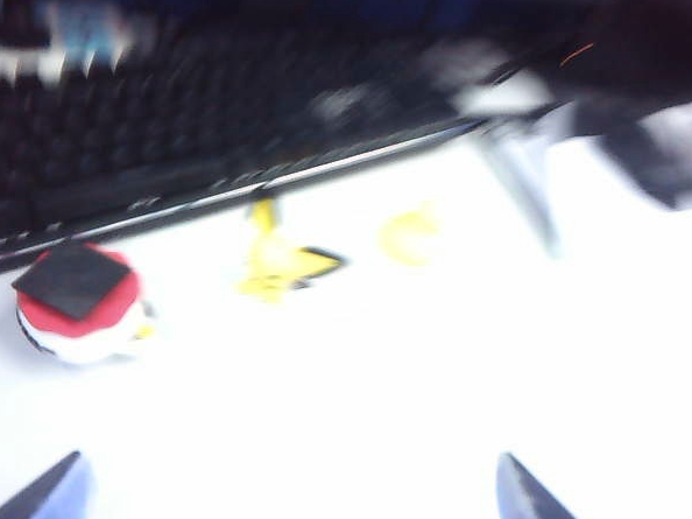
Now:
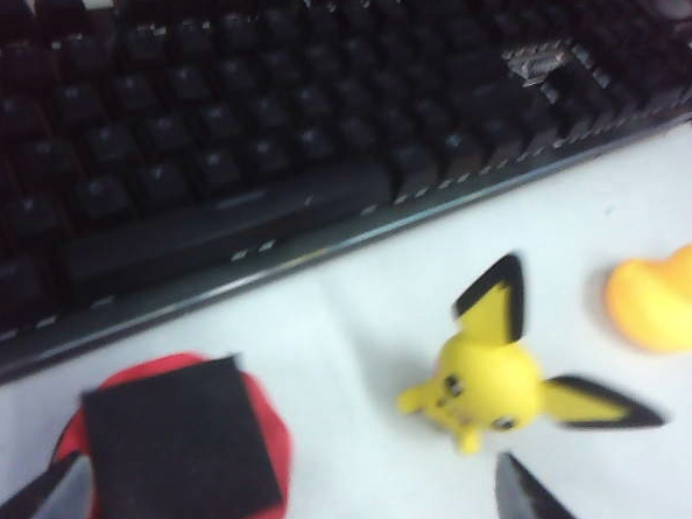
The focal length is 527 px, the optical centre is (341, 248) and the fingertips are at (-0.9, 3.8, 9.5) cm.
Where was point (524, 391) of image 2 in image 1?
[282, 254]
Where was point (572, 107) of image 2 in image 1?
[361, 125]
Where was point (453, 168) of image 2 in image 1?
[268, 160]
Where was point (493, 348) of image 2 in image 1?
[266, 237]
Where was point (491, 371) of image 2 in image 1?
[264, 248]
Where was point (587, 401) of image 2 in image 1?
[320, 260]
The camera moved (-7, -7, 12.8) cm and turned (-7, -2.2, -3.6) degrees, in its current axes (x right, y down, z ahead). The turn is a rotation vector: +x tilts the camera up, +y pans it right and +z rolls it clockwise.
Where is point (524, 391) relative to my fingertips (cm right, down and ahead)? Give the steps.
Match in image 1: (282, 254)
Lens distortion: small
Corrected for the turn = (282, 254) rotated by (7, 2.2, 3.6) degrees = (304, 186)
Shift in x = 304 - 524 = -220 px
Pixels from centre = 304 - 341 = -37 px
Depth = (focal length * move right - pixels from centre * move ahead) / shift = (527 * (-7) - (-37) * 12.8) / (-220) = (-3689 - (-473.6)) / (-220) = -3215.4 / (-220) = 14.6 cm
Right of the camera = (x - centre x) * depth / focal length = (524 - 341) * 14.6 / 527 = 5.1 cm
Down from the camera = (y - centre y) * depth / focal length = (391 - 248) * 14.6 / 527 = 4.0 cm
From the fingertips = (right, down, depth) - fingertips = (5.1, 4.0, 14.6) - (-0.9, 3.8, 9.5) = (6.0, 0.2, 5.1) cm
Between the fingers? no
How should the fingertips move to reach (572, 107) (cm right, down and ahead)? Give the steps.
Match in image 1: (361, 125)
Lens distortion: small
Corrected for the turn = (361, 125) rotated by (7, 2.2, 3.6) degrees = (393, 57)
Shift in x = 393 - 572 = -179 px
Pixels from centre = 393 - 341 = 52 px
Depth = (focal length * move right - pixels from centre * move ahead) / shift = (527 * (-7) - 52 * 12.8) / (-179) = (-3689 - 665.6) / (-179) = -4354.6 / (-179) = 24.3 cm
Right of the camera = (x - centre x) * depth / focal length = (572 - 341) * 24.3 / 527 = 10.7 cm
Down from the camera = (y - centre y) * depth / focal length = (107 - 248) * 24.3 / 527 = -6.5 cm
From the fingertips = (right, down, depth) - fingertips = (10.7, -6.5, 24.3) - (-0.9, 3.8, 9.5) = (11.6, -10.3, 14.8) cm
Between the fingers? no
